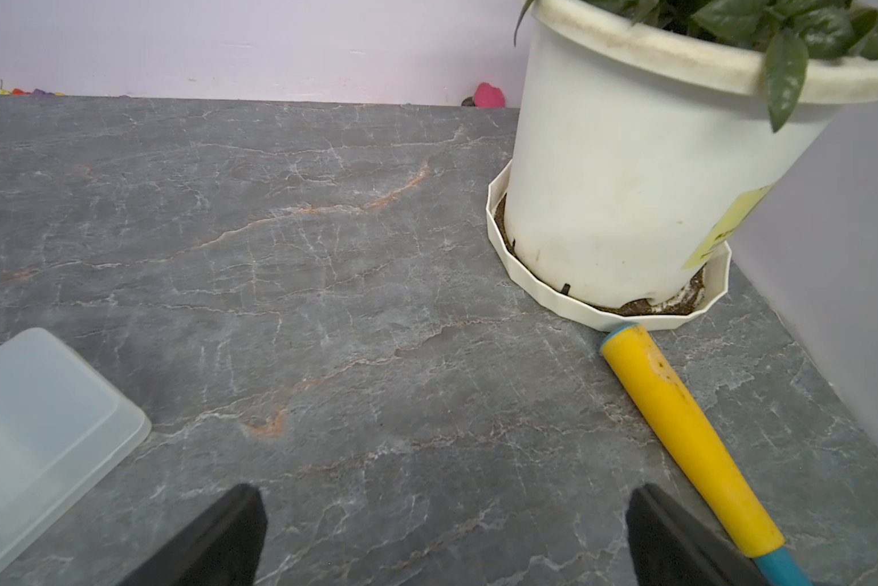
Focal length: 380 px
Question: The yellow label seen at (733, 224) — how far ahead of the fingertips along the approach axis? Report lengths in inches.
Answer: around 4.9 in

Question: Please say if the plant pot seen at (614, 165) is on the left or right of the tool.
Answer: right

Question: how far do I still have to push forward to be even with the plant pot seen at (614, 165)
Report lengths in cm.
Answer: around 11.7 cm

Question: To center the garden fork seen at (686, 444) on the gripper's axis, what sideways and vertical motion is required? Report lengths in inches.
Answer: 4.4 in right and 2.0 in down

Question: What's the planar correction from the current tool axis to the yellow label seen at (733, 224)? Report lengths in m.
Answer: 0.144 m right and 0.031 m up

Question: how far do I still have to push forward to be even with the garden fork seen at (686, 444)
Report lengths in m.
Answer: around 0.068 m

